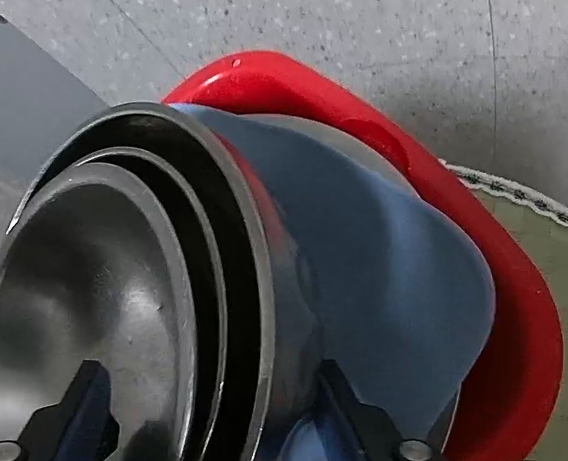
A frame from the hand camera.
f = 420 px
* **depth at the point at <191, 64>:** 75.9 centimeters
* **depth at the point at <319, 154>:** 13.3 centimeters
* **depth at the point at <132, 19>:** 65.4 centimeters
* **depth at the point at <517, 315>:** 10.6 centimeters
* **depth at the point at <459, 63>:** 65.3 centimeters
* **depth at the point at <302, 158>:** 13.6 centimeters
